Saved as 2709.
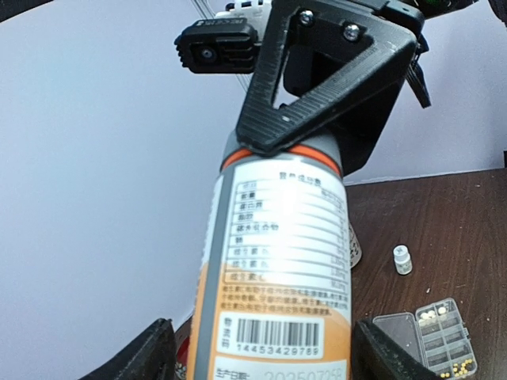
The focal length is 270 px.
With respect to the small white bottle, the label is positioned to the left in the frame.
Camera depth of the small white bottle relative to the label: farther.
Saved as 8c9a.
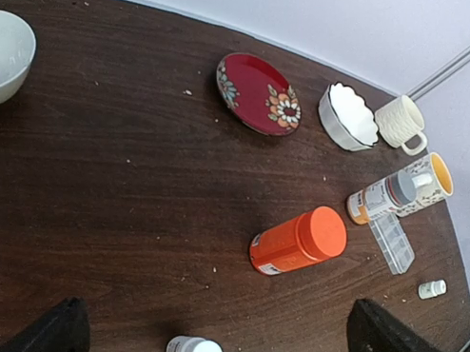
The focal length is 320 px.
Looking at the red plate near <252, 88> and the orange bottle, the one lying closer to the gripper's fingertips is the orange bottle.
